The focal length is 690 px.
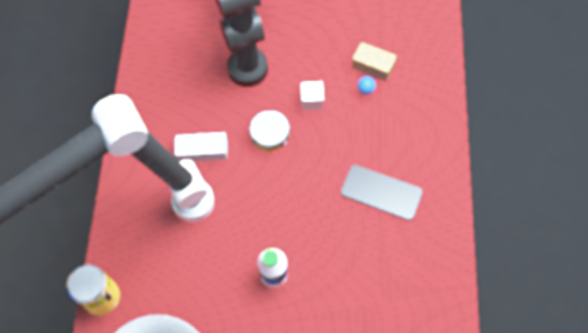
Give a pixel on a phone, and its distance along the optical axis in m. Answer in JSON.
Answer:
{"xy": [381, 192], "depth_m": 1.457}

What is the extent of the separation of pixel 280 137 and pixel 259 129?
2.00 inches

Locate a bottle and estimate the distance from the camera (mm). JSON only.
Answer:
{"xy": [272, 267], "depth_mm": 1303}

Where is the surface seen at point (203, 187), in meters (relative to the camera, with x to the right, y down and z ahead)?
(-0.177, 0.040, 1.350)

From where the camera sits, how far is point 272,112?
151.2 centimetres

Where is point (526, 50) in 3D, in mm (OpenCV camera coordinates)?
(796, -398, 2434)

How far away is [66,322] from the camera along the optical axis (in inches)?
81.38

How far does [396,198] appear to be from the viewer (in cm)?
145.0

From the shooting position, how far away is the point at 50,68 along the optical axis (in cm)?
245.5

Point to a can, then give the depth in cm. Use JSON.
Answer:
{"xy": [93, 290], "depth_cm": 127.6}

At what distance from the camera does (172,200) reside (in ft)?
4.704

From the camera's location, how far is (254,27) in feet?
4.685

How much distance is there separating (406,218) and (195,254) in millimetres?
439

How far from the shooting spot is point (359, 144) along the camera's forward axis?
1.514 metres

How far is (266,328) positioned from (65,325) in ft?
3.186

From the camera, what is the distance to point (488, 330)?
2.032 metres
